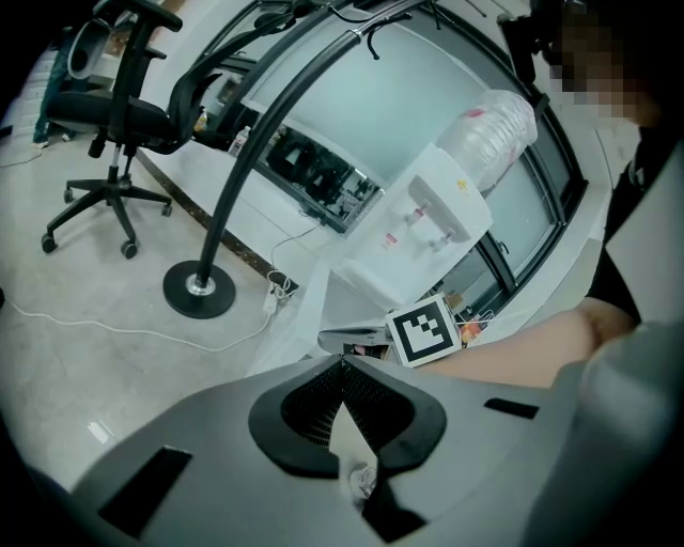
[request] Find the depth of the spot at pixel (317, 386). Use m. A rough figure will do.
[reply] about 0.08 m
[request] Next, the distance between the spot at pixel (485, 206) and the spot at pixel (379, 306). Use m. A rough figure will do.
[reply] about 0.45 m
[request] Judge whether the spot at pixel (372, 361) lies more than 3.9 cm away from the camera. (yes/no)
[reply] yes
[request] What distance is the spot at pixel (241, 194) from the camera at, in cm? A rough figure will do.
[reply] about 71 cm
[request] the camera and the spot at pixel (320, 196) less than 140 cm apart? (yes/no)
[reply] yes
